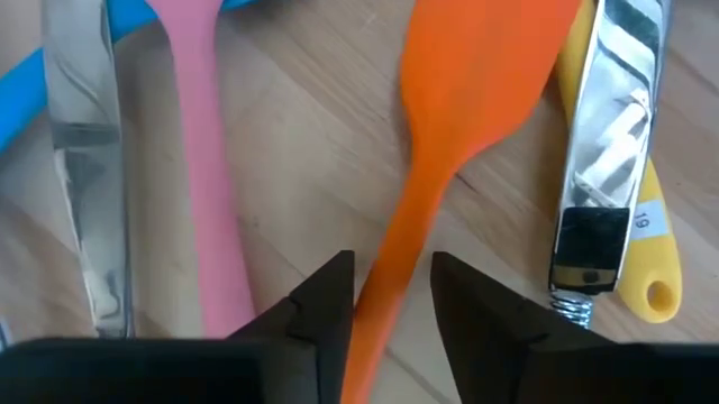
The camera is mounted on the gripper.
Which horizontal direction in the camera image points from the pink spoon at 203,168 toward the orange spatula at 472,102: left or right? right
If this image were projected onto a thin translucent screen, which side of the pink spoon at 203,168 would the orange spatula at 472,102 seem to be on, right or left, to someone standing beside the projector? right
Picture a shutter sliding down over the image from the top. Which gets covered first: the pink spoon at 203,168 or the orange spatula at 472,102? the orange spatula
